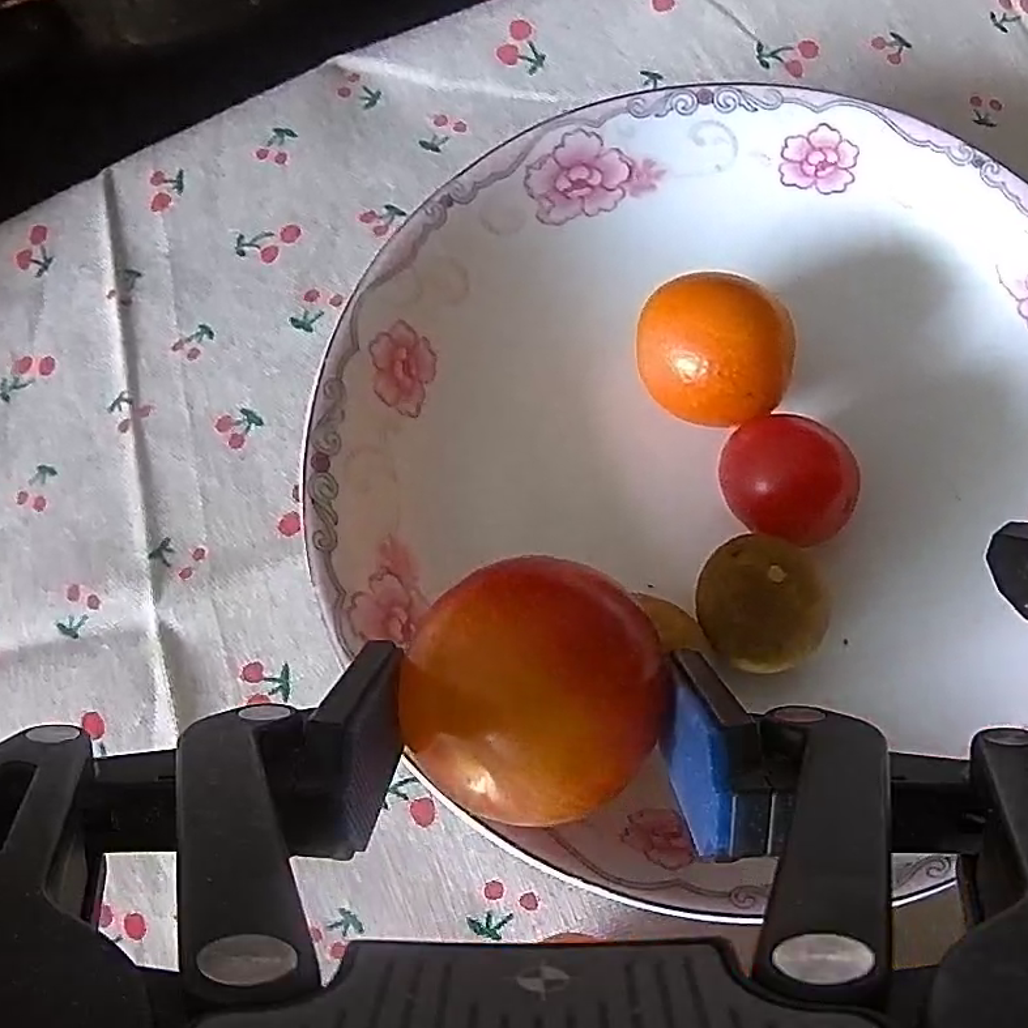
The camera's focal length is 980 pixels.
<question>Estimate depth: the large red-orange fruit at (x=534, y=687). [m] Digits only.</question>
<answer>0.130</answer>
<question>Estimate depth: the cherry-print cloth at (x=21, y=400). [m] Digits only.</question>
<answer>0.248</answer>
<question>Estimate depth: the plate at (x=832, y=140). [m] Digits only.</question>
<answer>0.223</answer>
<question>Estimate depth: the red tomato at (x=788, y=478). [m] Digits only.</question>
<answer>0.186</answer>
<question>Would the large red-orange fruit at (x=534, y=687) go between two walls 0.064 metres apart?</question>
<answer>Yes.</answer>
